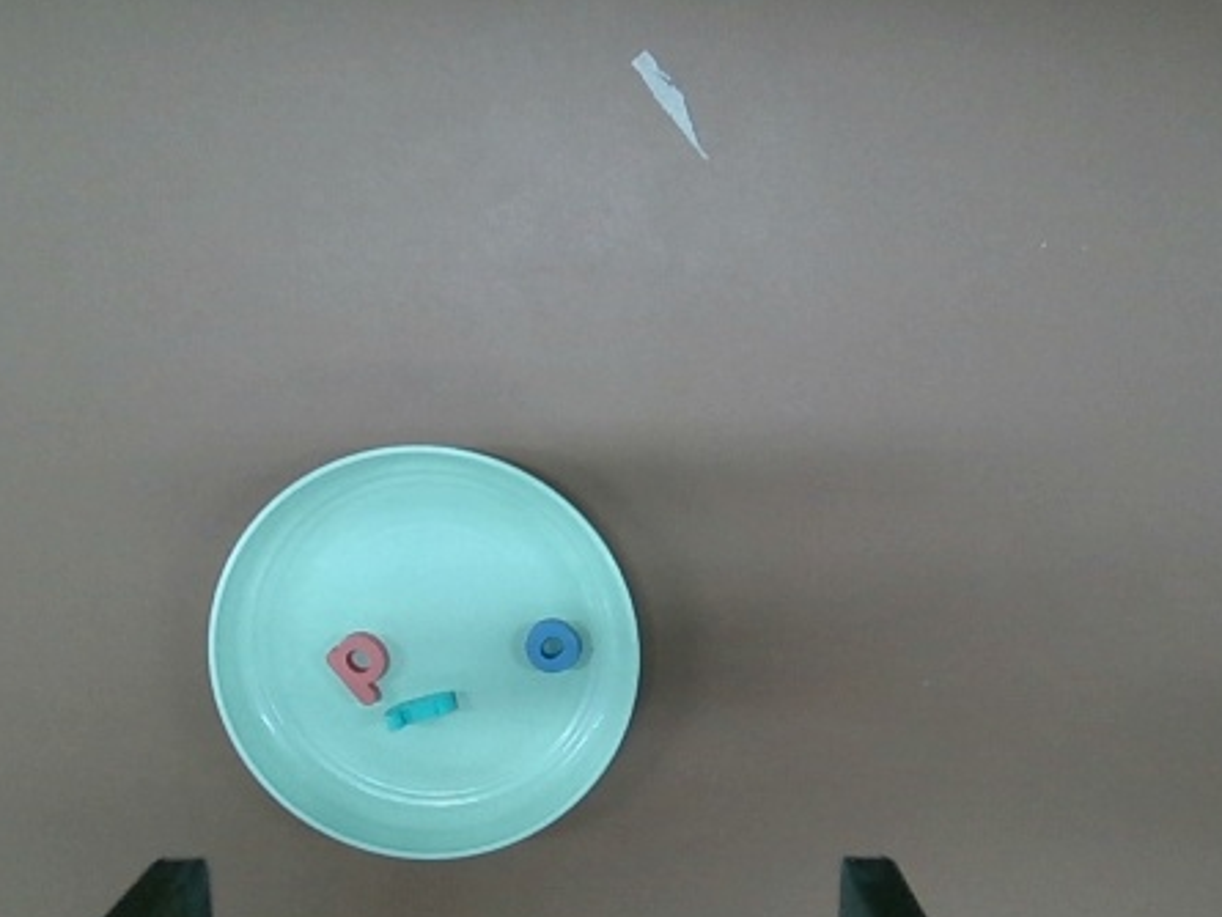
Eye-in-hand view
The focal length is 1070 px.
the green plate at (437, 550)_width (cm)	20
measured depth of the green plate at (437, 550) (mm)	502
